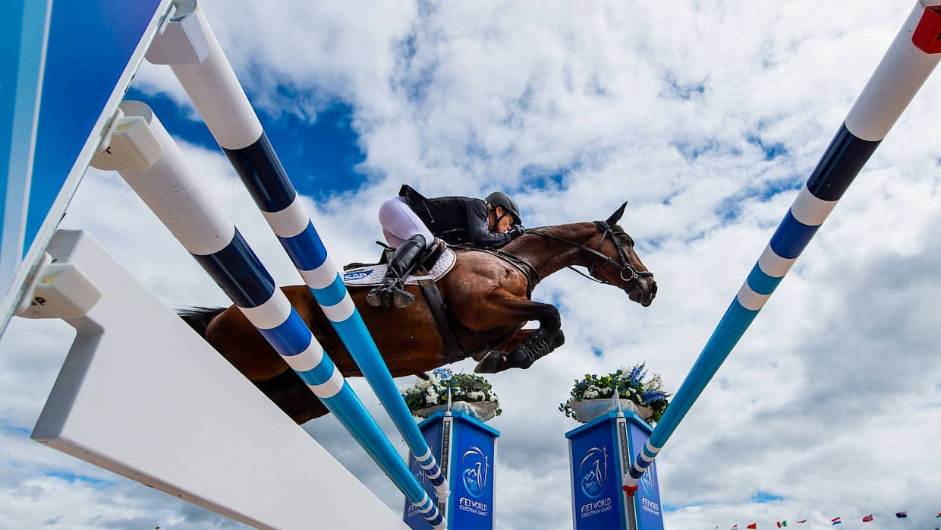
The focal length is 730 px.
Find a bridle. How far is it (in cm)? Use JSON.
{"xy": [596, 254], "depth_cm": 419.4}
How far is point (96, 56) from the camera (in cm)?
134.8
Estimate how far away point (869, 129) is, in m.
2.062
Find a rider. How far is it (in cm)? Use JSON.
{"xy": [434, 224], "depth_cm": 414.3}
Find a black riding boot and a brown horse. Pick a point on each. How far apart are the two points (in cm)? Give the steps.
Black riding boot: pixel (397, 275), depth ≈ 345.4 cm
Brown horse: pixel (467, 305), depth ≈ 356.8 cm
Offset across the image ≈ 36.7 cm
Depth offset = 356.8 - 345.4 = 11.4 cm
Total distance = √(offset across the image² + depth offset²) = √(36.7² + 11.4²) = 38.4 cm
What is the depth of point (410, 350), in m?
3.518
